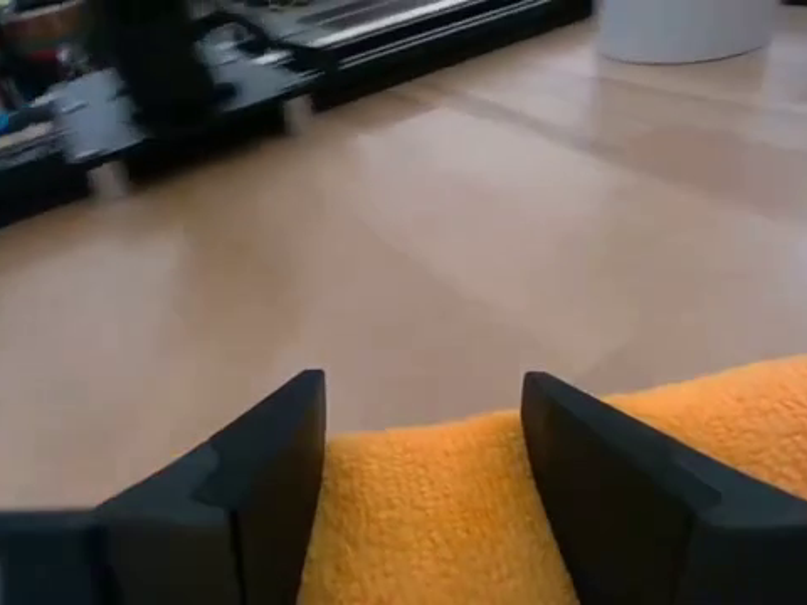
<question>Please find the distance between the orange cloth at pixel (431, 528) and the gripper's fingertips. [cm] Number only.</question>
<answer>2.6</answer>
